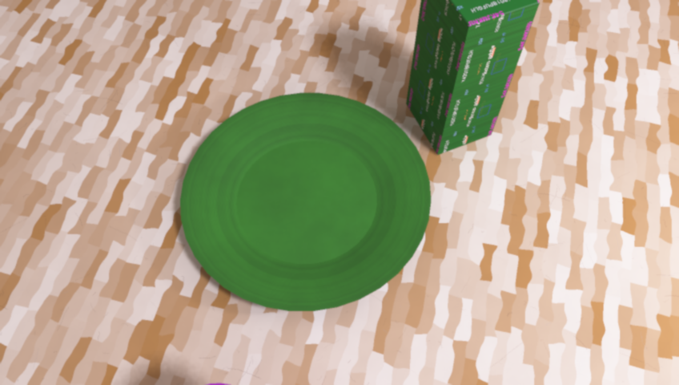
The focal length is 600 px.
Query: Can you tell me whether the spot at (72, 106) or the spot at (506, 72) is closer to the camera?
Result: The spot at (506, 72) is nearer.
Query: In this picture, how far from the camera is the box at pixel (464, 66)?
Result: I'd say 516 mm.
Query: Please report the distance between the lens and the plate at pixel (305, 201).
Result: Close to 601 mm.
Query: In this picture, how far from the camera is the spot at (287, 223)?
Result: Approximately 589 mm.
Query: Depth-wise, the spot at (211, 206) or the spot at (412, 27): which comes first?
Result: Should be the spot at (211, 206).
